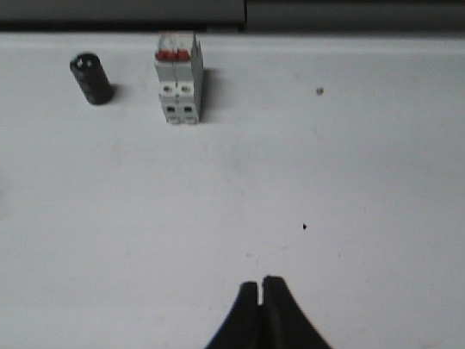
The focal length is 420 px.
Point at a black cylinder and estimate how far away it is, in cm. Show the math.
Position in the image: (86, 68)
Edges: (79, 85), (103, 72)
Apparent size = √((103 - 79)² + (85 - 72)²) = 27 px
Physical size ≈ 2.8 cm
Distance = focal length × physical size / apparent size = 420 × 2.8 / 27 = 43.6 cm
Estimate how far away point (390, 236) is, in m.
0.387
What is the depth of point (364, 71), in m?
0.497
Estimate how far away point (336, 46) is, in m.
0.519
